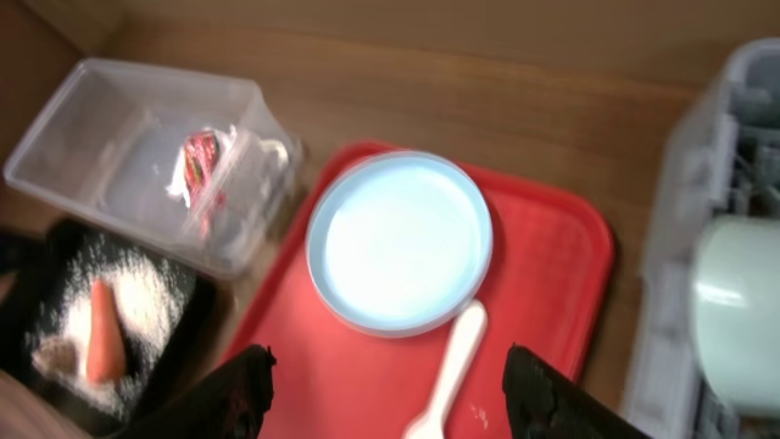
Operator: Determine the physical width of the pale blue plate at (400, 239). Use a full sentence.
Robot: Width-wise, the pale blue plate at (400, 239) comes in at 18.5 cm.
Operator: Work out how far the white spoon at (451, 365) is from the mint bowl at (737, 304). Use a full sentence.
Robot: A straight line from the white spoon at (451, 365) to the mint bowl at (737, 304) would be 20.2 cm long.
